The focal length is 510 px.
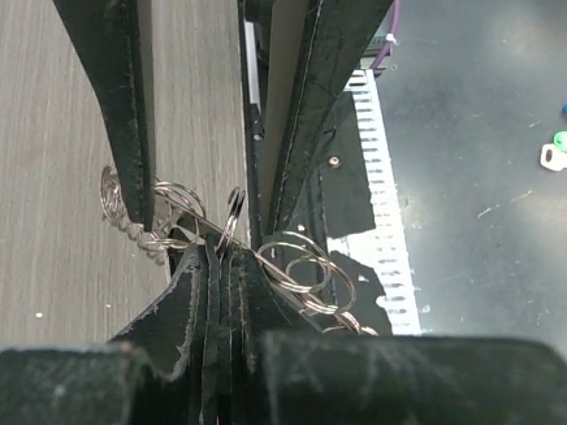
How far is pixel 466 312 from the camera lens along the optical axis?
1.476 feet

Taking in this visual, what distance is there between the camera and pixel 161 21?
0.542 m

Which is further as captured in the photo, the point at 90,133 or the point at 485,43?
the point at 485,43

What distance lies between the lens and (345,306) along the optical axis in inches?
17.47

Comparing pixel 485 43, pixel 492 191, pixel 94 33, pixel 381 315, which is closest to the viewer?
pixel 94 33

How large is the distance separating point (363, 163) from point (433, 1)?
21.3 cm

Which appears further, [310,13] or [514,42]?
[514,42]

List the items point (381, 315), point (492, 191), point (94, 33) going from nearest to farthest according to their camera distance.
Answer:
point (94, 33), point (381, 315), point (492, 191)

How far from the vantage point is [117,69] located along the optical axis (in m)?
0.097

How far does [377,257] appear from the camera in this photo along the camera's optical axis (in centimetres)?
46.2

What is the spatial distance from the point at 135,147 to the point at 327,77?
0.044 m

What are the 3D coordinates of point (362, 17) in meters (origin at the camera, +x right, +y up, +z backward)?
(0.015, 0.037, -0.096)

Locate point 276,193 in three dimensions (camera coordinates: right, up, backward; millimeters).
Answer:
(-2, 5, -127)

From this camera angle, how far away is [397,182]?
488 millimetres

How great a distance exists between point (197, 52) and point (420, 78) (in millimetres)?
232

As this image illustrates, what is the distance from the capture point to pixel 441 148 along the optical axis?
1.647 feet

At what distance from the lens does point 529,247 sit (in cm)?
47.2

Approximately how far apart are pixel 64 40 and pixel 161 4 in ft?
0.377

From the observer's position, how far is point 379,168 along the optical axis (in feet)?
1.614

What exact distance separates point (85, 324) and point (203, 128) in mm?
215

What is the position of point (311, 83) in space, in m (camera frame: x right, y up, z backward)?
(0.006, 0.027, -0.105)

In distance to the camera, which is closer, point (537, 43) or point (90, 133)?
point (90, 133)

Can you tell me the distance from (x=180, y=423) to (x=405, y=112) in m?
0.493
